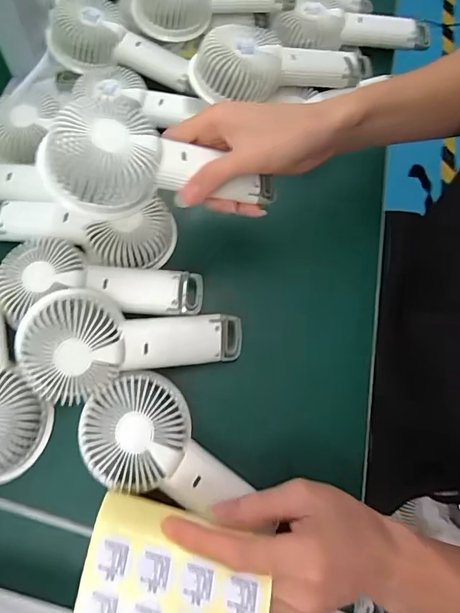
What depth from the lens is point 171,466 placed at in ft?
1.061

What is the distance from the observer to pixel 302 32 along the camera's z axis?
1.458 ft

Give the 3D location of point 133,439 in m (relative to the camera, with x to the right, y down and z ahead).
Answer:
(-0.077, 0.092, 0.316)

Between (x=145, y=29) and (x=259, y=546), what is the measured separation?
48.1 cm

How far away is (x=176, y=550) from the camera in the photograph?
280 millimetres

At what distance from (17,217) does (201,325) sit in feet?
0.658

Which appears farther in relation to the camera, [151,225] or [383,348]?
[383,348]

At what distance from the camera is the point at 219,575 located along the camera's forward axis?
0.279 meters

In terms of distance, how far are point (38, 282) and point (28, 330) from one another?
0.173 feet

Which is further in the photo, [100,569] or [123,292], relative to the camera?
[123,292]

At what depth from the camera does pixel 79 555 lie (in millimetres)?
337

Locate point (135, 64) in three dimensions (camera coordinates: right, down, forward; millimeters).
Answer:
(-109, -275, 409)

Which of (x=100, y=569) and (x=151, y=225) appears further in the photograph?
(x=151, y=225)

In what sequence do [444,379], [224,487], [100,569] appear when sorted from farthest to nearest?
[444,379], [224,487], [100,569]

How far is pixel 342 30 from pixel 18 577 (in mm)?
616

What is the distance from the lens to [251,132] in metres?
0.294

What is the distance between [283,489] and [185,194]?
22.0 cm

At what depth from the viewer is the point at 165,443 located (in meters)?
0.324

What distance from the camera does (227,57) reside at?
1.161ft

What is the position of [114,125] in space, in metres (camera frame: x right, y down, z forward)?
(-0.084, -0.131, 0.263)

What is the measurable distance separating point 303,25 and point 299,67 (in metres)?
0.099

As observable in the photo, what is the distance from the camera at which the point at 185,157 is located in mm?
292

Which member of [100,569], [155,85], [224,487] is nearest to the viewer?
[100,569]
